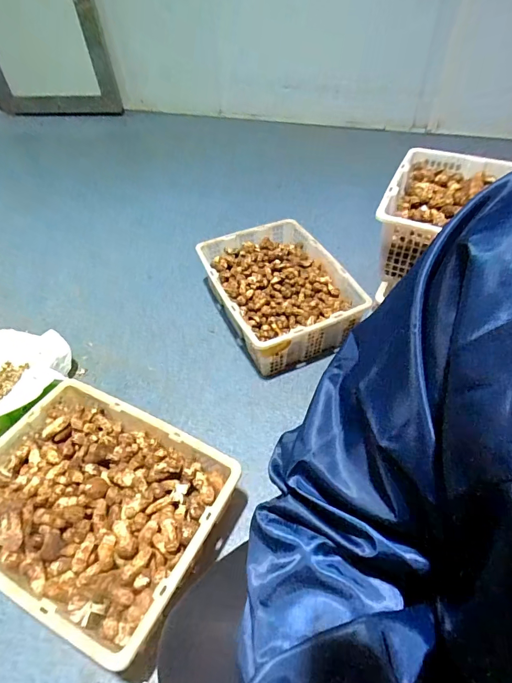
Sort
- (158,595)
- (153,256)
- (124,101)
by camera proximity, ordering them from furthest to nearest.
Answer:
(124,101)
(153,256)
(158,595)

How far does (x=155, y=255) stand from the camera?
150.5 centimetres

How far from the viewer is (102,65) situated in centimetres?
211.9

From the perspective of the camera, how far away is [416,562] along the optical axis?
0.832 ft

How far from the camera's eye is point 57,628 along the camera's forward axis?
2.059 feet

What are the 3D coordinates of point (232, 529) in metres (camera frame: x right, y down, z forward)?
(-0.047, 0.391, 0.851)

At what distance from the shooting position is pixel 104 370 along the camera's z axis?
1138 mm

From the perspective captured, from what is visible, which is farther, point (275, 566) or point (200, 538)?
point (200, 538)

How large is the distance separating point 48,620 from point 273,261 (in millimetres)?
935

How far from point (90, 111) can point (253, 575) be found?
275.4cm

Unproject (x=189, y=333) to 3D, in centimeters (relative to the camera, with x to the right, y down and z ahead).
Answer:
(-20.0, -2.6, 122.2)

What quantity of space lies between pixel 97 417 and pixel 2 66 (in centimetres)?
233.1

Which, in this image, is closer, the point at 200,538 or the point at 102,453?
the point at 200,538

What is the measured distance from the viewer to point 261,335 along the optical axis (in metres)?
1.092

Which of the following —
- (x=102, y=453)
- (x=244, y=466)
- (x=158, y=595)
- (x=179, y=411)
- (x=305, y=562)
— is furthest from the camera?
(x=179, y=411)

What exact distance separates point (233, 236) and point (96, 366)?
554 mm

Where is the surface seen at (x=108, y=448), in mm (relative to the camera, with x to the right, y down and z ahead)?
(-293, 212, 823)

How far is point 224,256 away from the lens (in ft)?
4.059

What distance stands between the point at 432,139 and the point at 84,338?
5.876 feet

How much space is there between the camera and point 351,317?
1035 mm

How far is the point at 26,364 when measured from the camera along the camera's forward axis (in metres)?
1.084

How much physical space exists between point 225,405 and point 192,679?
728 millimetres

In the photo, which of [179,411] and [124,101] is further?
[124,101]
